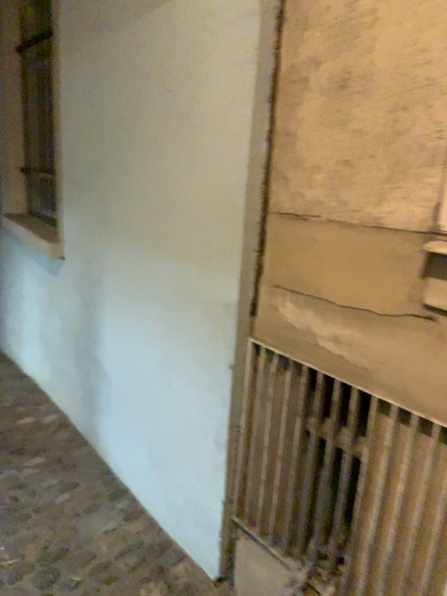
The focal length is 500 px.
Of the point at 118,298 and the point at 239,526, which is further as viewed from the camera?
the point at 118,298

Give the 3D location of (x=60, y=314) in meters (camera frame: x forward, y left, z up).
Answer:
(3.04, 0.98, -0.14)

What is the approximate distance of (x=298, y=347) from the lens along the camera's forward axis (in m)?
1.34

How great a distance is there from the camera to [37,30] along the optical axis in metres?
3.31

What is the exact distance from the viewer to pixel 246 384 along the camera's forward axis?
1476mm

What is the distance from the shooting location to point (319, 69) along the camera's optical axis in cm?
119

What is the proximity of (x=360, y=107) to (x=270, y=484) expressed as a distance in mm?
1066

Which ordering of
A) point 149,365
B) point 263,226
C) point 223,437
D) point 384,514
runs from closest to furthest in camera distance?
point 384,514
point 263,226
point 223,437
point 149,365

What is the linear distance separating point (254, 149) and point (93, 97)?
4.27 ft

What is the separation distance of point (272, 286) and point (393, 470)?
1.81ft

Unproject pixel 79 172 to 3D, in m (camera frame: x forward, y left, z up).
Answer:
(2.57, 0.74, 0.61)

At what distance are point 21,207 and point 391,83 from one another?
3218 millimetres

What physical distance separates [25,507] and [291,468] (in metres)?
1.32

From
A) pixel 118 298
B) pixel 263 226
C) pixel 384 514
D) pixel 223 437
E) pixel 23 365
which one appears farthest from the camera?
pixel 23 365

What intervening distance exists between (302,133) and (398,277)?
1.44 feet

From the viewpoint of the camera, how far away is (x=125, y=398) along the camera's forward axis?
2.25 meters

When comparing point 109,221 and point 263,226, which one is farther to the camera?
point 109,221

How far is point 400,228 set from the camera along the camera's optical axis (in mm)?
1066

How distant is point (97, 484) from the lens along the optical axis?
7.45ft

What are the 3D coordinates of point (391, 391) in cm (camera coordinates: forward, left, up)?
(112, -38, -22)

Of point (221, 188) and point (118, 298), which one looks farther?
point (118, 298)

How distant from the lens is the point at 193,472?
1.76 m

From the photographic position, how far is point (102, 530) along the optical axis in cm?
197
